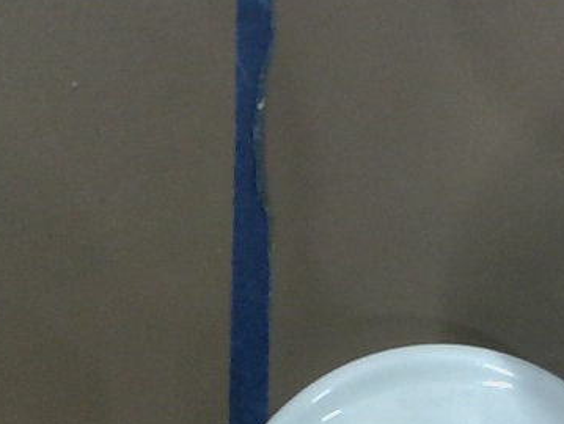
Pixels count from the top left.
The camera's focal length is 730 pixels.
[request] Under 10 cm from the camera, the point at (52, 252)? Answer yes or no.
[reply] No.
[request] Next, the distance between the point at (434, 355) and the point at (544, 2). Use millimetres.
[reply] Approximately 92 mm.
